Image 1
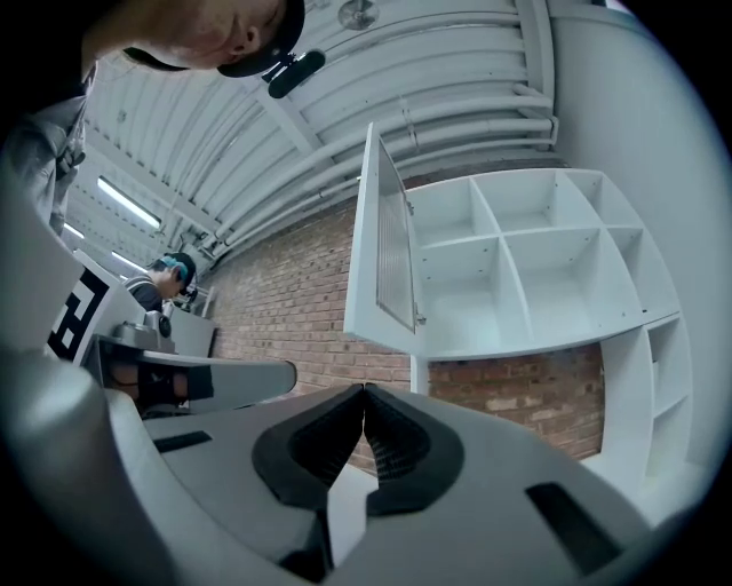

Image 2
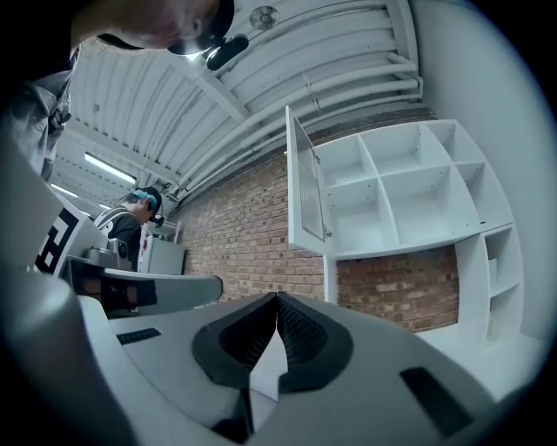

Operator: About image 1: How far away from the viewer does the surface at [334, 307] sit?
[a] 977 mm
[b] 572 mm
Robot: a
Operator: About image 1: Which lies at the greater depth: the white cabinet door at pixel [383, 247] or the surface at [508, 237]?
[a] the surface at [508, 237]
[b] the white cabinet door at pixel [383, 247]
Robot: a
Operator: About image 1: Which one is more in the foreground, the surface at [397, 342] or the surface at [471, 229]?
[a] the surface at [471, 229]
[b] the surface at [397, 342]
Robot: b
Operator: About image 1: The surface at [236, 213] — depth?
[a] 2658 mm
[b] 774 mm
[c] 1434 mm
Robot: c
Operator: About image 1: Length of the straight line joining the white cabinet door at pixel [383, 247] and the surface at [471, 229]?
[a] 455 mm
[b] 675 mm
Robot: b
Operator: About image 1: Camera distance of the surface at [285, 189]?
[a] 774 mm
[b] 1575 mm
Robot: b
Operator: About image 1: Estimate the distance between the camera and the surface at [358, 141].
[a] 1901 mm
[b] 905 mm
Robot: b
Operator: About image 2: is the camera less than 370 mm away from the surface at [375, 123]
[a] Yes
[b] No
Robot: b
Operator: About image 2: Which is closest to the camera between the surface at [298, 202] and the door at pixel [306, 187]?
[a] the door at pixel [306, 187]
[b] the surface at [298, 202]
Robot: b
